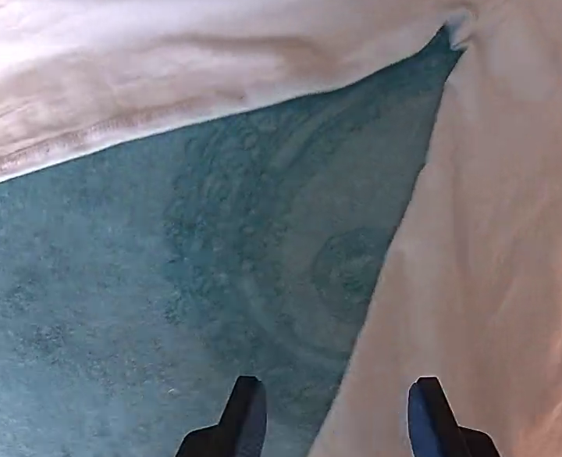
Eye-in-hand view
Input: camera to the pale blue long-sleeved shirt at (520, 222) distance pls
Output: Somewhere near 24.4 cm.
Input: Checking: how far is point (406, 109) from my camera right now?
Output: Somewhere near 24.8 cm.
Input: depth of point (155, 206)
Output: Maybe 23.6 cm.
